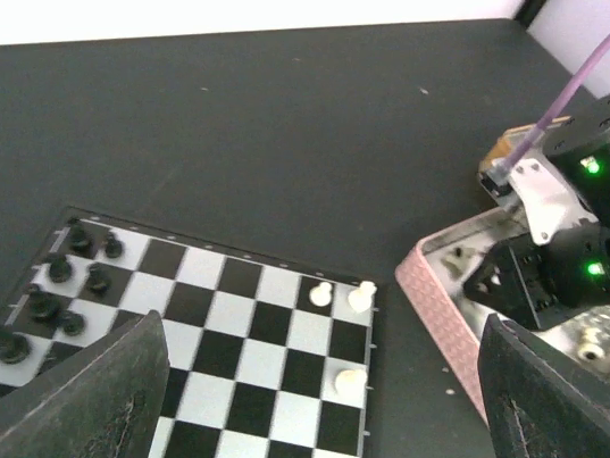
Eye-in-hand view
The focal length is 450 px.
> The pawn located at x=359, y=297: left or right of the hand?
right
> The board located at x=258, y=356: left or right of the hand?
left
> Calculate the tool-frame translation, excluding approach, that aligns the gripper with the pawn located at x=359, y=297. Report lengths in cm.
right by 2.7 cm; down by 16.6 cm
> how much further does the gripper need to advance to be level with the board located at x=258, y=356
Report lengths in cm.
17.0 cm
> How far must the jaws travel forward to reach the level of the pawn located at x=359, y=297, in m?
0.220 m
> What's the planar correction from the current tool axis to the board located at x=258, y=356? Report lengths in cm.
left by 5.0 cm; down by 18.1 cm
